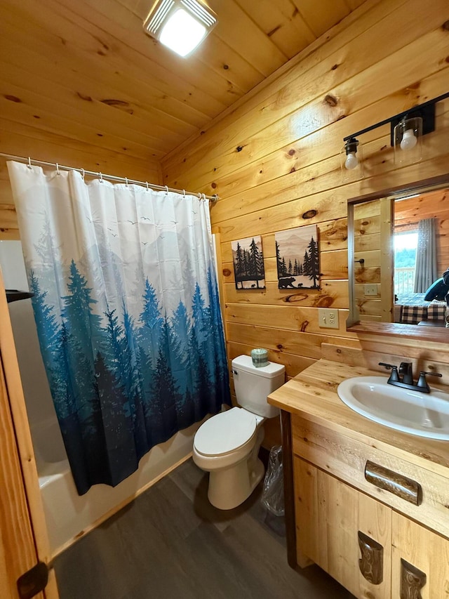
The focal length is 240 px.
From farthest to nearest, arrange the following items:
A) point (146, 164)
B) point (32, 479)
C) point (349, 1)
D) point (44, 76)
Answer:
point (146, 164), point (44, 76), point (349, 1), point (32, 479)

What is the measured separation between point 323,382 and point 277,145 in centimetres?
138

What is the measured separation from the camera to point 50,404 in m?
1.71

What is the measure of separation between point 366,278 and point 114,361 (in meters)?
1.48

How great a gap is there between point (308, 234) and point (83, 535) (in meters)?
2.16

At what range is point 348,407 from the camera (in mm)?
939

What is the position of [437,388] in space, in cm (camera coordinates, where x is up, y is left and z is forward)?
(-37, -89, 100)

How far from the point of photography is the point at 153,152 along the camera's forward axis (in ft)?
7.05

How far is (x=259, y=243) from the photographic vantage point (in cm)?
165

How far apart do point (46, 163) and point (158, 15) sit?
832mm

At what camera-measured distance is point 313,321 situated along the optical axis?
145 centimetres

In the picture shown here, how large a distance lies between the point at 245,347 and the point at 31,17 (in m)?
2.06

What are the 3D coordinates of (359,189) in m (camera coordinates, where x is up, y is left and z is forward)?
(0.55, -0.68, 1.20)

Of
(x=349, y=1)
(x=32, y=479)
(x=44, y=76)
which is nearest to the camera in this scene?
(x=32, y=479)

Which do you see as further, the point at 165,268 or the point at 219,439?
the point at 165,268

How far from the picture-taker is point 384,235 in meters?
1.18

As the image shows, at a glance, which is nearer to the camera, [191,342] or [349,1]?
[349,1]

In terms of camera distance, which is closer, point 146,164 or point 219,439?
point 219,439

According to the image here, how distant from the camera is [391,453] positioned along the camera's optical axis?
2.43 ft

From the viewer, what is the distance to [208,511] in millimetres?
1459

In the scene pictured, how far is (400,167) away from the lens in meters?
1.08

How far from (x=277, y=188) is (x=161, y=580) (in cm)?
216

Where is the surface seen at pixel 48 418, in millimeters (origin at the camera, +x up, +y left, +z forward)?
(-838, 1240, 1689)
